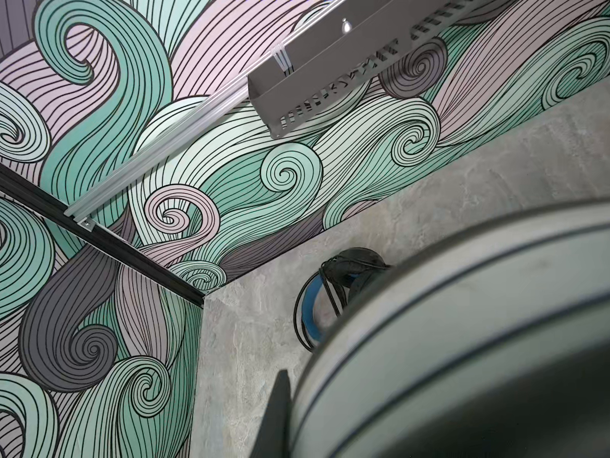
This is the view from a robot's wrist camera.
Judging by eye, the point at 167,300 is 71 centimetres from the camera.
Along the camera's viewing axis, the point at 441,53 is 50 centimetres out.
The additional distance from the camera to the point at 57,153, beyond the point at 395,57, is 13 centimetres.
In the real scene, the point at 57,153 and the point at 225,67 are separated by 36 centimetres, point to point.
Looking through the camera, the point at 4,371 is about 37 centimetres away.
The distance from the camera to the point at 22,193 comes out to 48 centimetres.
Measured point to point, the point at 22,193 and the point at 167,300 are 38 centimetres apart.
